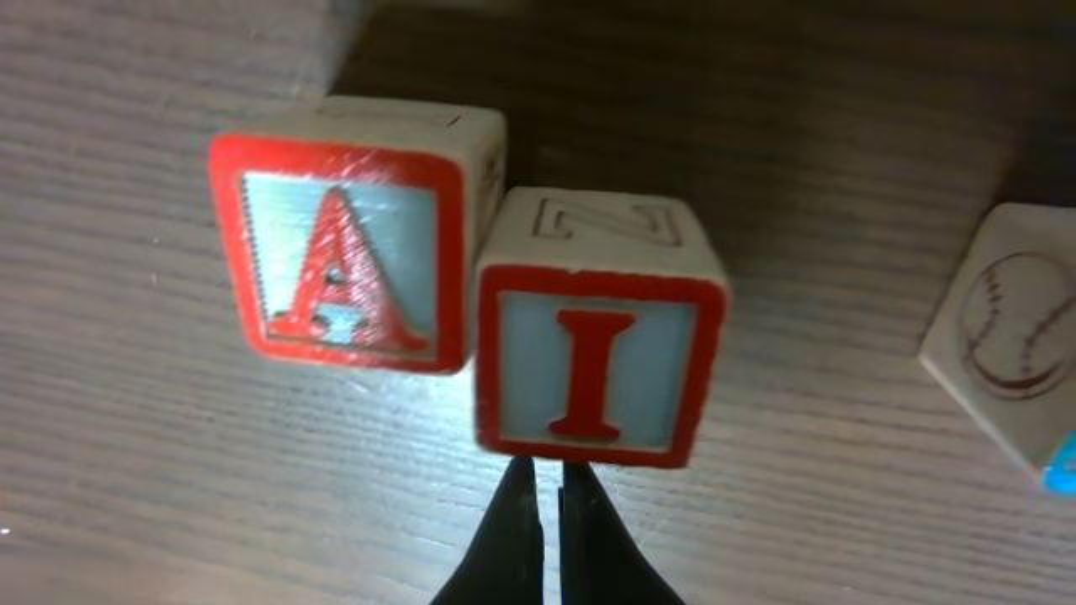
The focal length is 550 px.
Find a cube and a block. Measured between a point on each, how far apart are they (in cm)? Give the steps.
Cube: pixel (999, 343), depth ≈ 7.8 cm
Block: pixel (357, 178), depth ≈ 5.9 cm
Difference in the image plane ≈ 8.9 cm
Depth difference = 7.8 - 5.9 = 1.9 cm
Distance = √(difference in the image plane² + depth difference²) = √(8.9² + 1.9²) = 9.1 cm
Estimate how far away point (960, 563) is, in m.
0.118
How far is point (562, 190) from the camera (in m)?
0.087
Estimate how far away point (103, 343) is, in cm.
11.2
